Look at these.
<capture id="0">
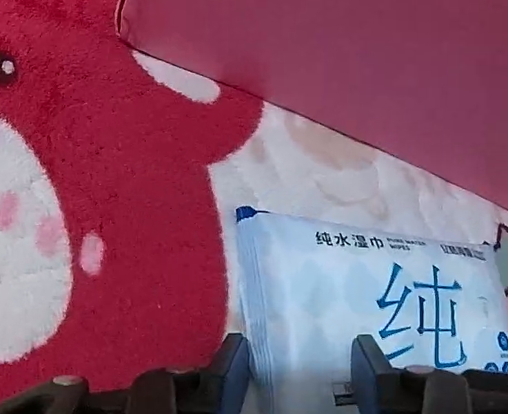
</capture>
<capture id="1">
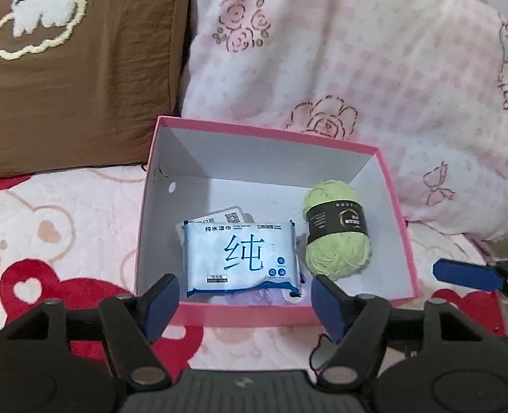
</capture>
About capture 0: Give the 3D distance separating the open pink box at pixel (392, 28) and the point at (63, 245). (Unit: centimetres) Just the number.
12.8

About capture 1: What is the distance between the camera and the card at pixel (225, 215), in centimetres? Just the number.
38.6

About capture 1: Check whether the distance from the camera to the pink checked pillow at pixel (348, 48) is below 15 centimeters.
No.

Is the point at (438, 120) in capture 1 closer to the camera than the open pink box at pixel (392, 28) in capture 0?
No.

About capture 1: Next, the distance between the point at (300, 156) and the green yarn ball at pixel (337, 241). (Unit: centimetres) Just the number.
12.1

